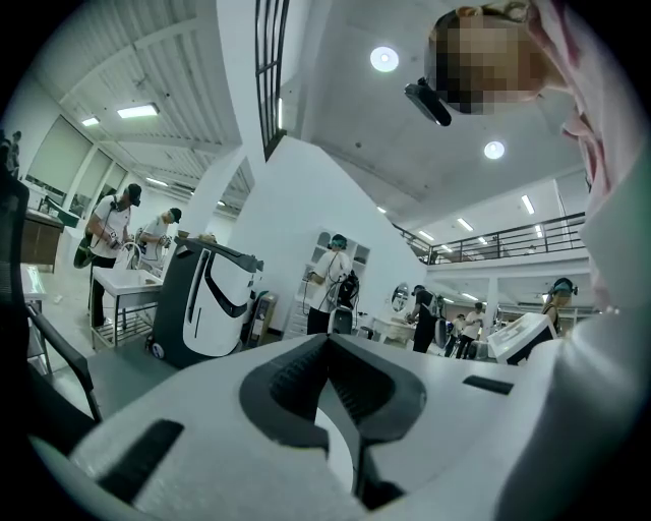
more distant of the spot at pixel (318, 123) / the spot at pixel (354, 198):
The spot at pixel (318, 123).
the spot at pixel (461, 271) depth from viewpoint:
3.59 m.
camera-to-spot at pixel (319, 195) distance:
2.58 m.
